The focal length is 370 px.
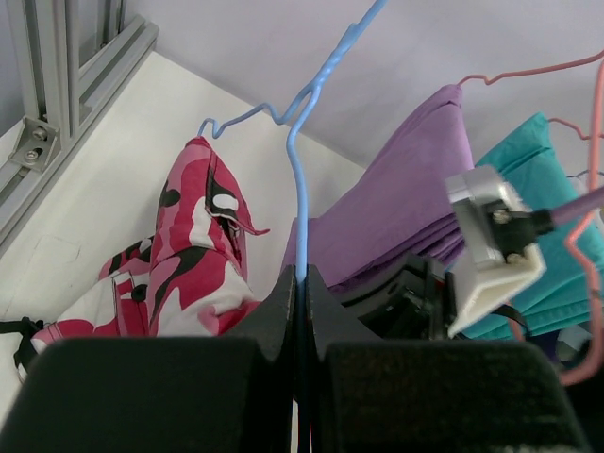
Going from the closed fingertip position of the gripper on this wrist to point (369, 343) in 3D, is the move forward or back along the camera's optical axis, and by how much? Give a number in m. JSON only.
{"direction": "back", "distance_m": 0.115}

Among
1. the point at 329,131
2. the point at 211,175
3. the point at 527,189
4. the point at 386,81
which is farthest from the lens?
the point at 329,131

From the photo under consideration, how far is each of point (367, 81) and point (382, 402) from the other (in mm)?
662

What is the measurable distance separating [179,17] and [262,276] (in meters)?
0.45

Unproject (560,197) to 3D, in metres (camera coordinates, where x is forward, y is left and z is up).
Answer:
(0.420, -0.293, 0.037)

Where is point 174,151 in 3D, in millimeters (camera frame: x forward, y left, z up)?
(559, 199, 119)

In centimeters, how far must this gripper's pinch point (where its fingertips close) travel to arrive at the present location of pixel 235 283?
10.2

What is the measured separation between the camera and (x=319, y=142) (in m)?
0.74

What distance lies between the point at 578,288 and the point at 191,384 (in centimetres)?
43.4

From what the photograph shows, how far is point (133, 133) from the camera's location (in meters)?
0.54

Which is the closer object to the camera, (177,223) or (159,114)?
(177,223)

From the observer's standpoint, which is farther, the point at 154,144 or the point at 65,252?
the point at 154,144

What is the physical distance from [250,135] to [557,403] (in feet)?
2.17

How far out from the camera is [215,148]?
601 millimetres

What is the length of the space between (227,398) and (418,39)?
636 millimetres

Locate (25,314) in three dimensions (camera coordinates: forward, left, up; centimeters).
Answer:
(37.0, 28.5, -8.7)

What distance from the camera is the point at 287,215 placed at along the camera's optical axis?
0.60 meters

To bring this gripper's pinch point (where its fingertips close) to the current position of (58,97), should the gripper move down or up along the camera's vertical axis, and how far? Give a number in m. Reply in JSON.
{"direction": "up", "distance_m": 0.153}

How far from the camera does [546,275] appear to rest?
38.6 centimetres

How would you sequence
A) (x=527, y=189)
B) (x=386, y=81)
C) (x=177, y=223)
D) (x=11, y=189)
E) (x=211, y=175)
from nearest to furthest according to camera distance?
(x=177, y=223) → (x=211, y=175) → (x=11, y=189) → (x=527, y=189) → (x=386, y=81)

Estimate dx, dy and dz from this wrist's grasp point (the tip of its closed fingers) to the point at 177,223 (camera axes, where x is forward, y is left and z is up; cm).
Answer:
(13.2, 9.6, 2.3)

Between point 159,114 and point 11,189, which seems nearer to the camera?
point 11,189

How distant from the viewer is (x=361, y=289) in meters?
0.22

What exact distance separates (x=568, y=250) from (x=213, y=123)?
53.4cm

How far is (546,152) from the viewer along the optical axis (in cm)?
47.0

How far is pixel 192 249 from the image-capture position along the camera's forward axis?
0.863 ft

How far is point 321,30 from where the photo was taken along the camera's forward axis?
576mm
